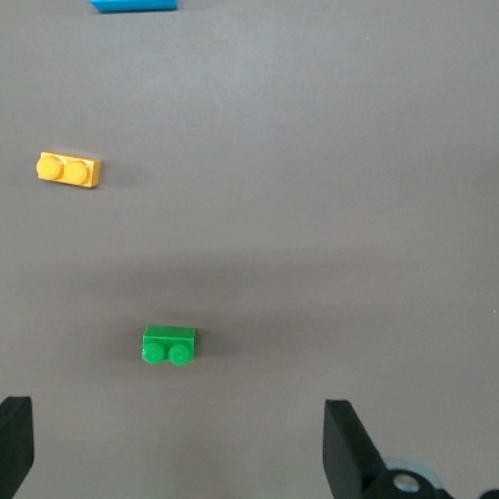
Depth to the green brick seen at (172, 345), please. Approx. 23.6 in
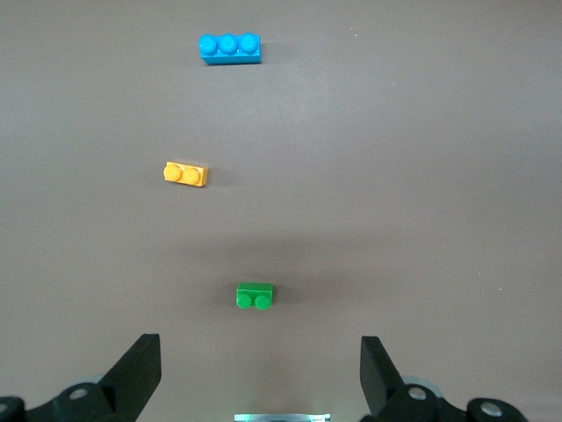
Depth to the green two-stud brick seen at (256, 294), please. Approx. 23.5 in
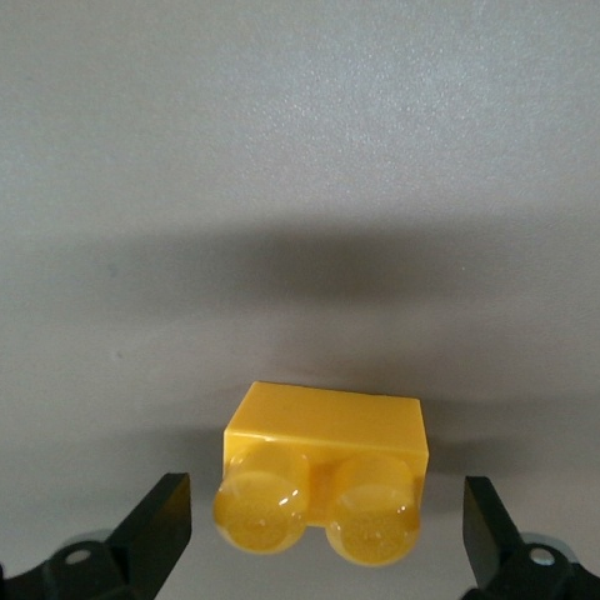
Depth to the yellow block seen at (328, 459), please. Approx. 5.8 in
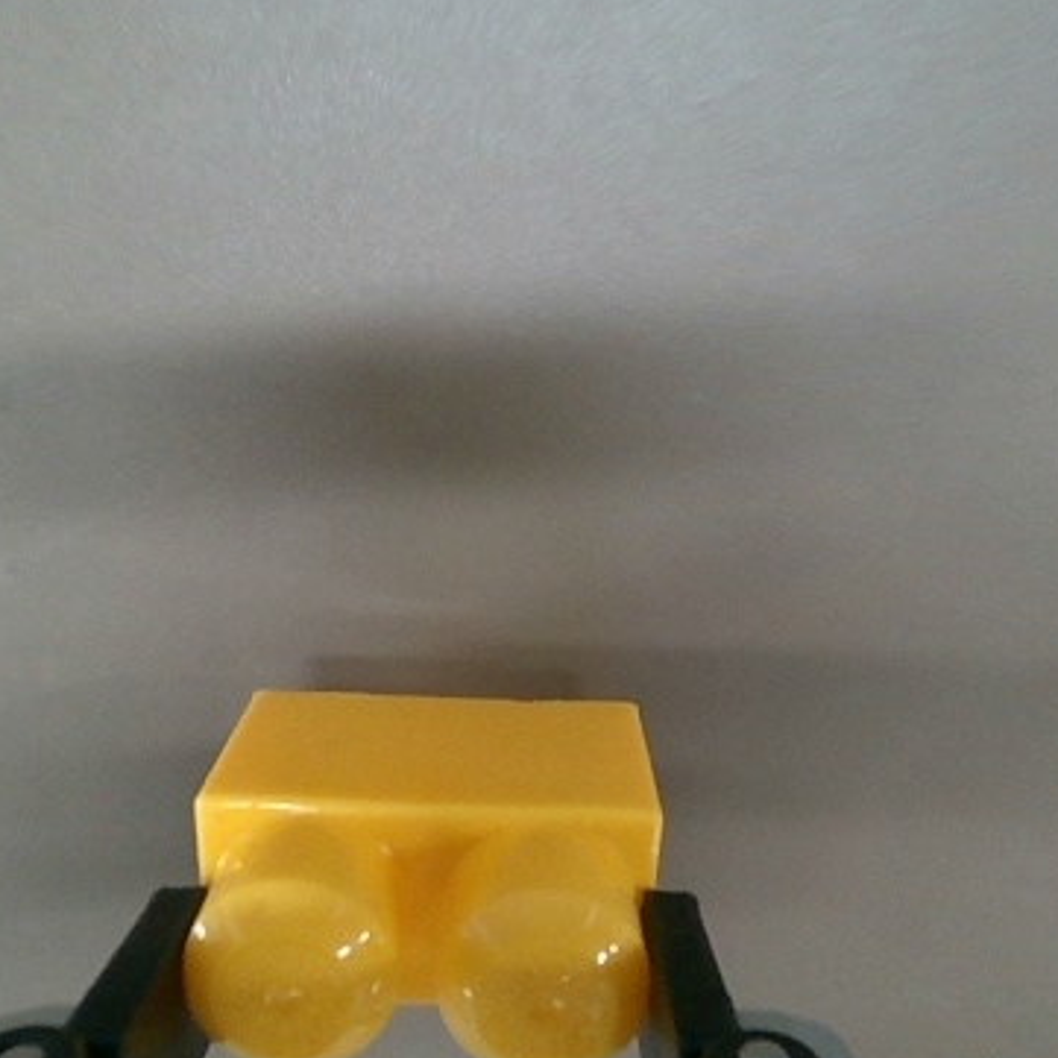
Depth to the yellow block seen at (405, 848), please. Approx. 6.0 in
